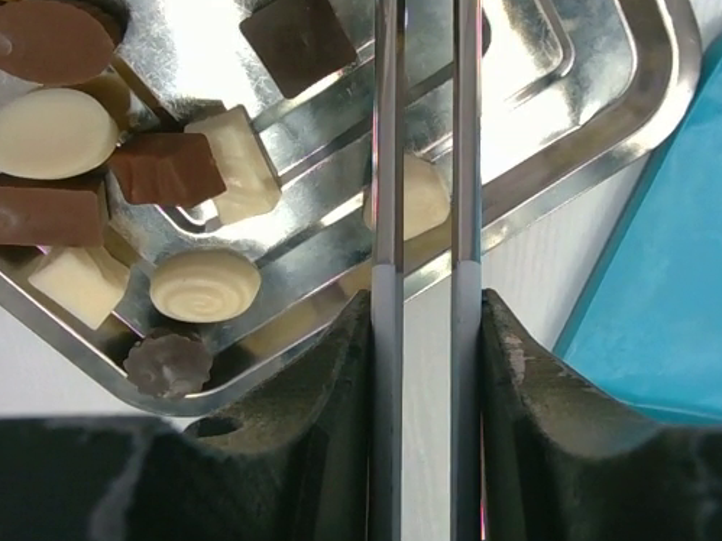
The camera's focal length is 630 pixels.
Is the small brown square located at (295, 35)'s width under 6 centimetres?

Yes.

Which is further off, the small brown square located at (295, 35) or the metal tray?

metal tray

